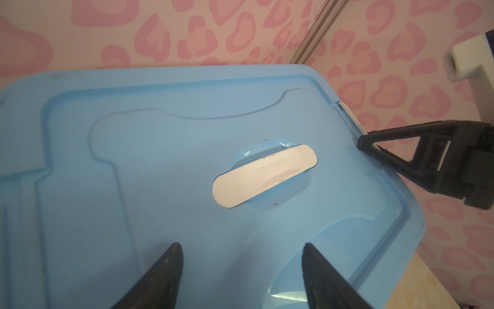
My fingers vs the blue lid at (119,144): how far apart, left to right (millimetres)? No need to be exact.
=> left by 80
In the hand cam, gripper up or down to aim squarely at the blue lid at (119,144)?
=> up
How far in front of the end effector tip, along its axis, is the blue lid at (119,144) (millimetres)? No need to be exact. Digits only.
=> 46
